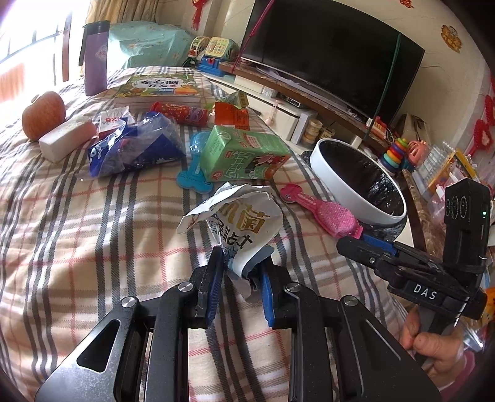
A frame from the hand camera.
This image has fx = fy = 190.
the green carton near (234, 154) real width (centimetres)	5.0
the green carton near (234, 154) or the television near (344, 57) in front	green carton
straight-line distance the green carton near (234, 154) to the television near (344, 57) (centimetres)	126.9
